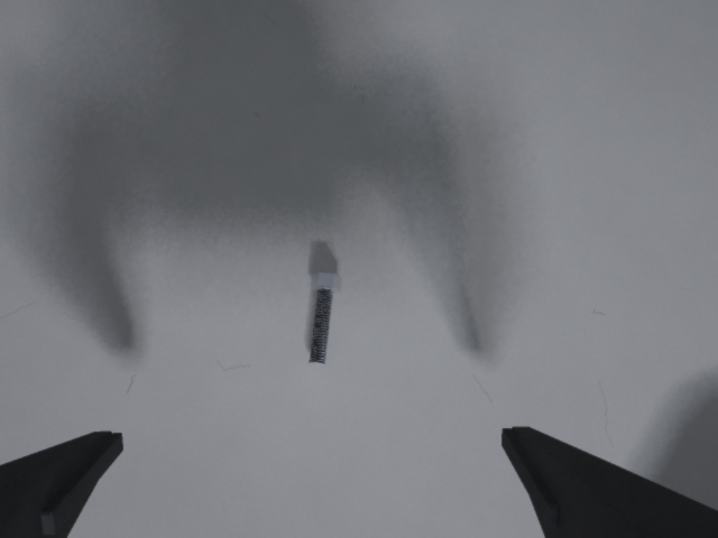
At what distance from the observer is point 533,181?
17.7 centimetres

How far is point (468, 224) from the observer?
0.172m

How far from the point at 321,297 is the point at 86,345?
0.233ft

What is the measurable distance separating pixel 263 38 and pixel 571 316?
0.472 feet

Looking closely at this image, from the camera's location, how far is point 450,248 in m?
0.169

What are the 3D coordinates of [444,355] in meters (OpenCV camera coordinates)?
(0.025, 0.026, 0.158)

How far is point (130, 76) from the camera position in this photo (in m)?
0.190

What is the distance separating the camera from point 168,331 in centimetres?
16.0

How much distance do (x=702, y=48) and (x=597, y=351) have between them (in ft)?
0.403

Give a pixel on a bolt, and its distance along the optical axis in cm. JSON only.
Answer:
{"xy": [322, 314], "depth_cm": 15.6}

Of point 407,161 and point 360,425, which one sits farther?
point 407,161

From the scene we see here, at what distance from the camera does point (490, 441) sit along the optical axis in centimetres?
15.0

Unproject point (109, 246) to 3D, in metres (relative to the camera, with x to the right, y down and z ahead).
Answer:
(-0.079, -0.007, 0.169)

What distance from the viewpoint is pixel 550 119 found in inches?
7.27

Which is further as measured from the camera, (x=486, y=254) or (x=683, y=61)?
(x=683, y=61)

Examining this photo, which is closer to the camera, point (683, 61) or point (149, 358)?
point (149, 358)

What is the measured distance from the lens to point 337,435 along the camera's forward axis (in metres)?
0.151

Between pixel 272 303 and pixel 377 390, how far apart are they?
0.041m
